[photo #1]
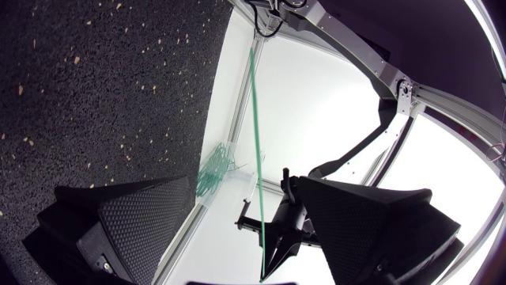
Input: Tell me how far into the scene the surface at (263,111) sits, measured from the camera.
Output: 31.3 inches.
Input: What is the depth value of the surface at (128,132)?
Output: 6.9 inches.
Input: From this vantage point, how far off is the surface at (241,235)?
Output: 25.1 inches.
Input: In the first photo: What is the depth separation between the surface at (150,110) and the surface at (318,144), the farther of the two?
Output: 23.0 inches.
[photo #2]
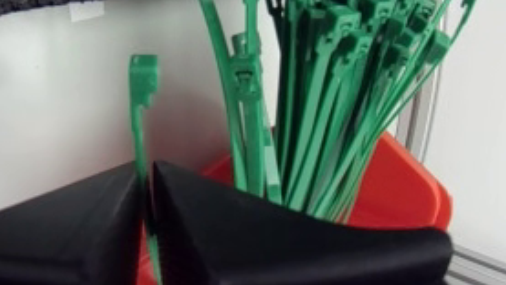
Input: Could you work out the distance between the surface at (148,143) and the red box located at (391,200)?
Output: 4.9 inches.
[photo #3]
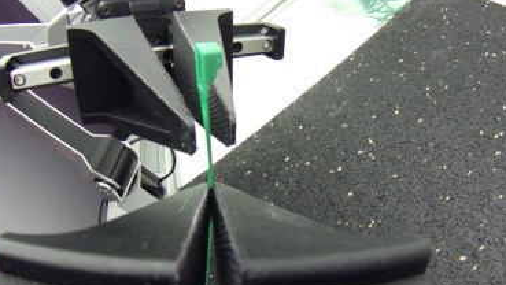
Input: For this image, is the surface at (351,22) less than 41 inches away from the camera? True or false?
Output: True.
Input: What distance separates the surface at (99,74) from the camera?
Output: 5.0 inches.
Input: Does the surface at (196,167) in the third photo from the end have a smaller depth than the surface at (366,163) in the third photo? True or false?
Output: False.
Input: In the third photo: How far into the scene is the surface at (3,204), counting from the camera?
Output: 46.3 inches.
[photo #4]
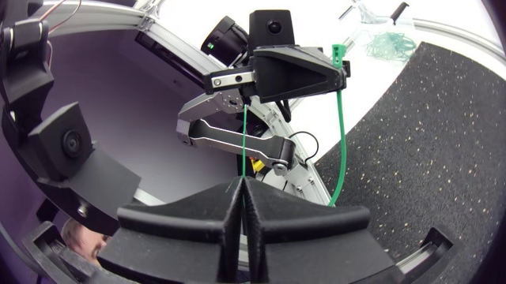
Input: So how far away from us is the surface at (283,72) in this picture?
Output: 5.4 inches.
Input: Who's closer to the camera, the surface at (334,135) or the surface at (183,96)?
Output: The surface at (334,135).
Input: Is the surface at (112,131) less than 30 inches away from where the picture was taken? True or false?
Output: False.
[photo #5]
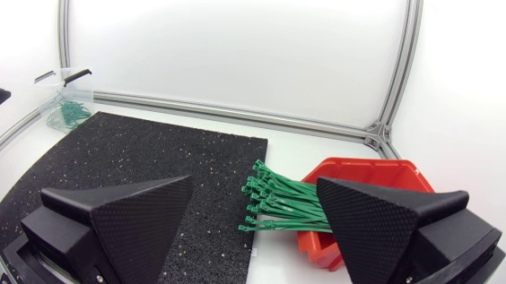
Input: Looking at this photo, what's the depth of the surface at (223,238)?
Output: 11.4 inches.
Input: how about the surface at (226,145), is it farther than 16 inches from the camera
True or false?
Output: True.
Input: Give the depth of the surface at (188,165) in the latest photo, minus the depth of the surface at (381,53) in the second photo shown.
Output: 11.6 inches.
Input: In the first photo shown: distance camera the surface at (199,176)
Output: 20.4 inches.
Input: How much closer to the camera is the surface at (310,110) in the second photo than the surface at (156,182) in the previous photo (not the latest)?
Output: 48.2 inches.
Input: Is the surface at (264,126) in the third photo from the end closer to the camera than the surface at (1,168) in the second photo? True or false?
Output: False.
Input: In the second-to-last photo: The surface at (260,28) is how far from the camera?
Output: 6.6 inches.
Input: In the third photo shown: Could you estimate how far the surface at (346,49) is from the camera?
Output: 19.9 inches.
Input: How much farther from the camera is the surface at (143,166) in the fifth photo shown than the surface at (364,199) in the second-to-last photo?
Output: 3.2 inches.
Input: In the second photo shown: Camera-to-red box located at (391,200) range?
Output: 8.0 inches.
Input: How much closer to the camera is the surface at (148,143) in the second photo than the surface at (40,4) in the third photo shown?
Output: 14.7 inches.
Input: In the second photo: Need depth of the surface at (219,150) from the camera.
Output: 8.9 inches.
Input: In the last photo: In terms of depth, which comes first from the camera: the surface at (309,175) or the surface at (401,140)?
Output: The surface at (309,175).
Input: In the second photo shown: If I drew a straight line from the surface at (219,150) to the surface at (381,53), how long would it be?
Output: 4.7 inches.
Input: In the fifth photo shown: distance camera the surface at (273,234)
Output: 12.4 inches.
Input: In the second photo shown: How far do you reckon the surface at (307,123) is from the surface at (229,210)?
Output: 2.7 inches.
